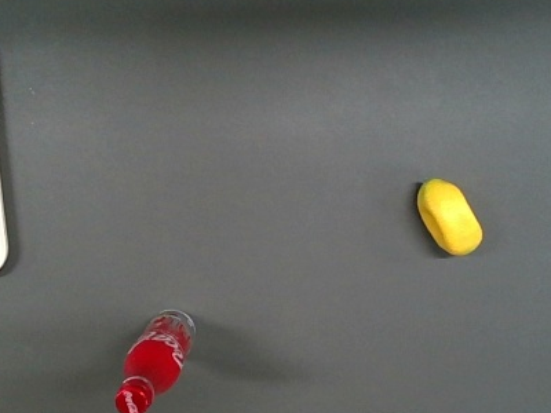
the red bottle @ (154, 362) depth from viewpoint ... 459 millimeters
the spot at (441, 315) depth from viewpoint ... 602 millimeters
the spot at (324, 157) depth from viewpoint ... 586 millimeters
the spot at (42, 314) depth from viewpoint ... 590 millimeters
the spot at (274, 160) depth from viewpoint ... 585 millimeters
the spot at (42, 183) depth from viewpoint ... 580 millimeters
